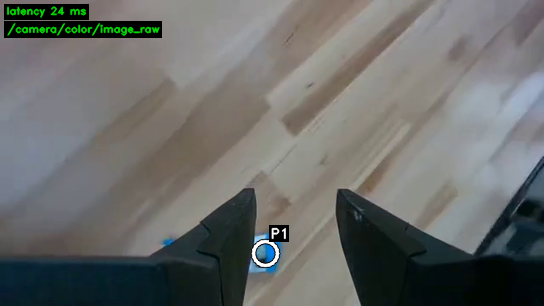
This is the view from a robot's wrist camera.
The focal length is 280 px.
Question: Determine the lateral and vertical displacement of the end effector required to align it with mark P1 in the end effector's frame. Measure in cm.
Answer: 1.7 centimetres to the left; 10.3 centimetres down

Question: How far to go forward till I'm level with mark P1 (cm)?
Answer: 9.5 centimetres

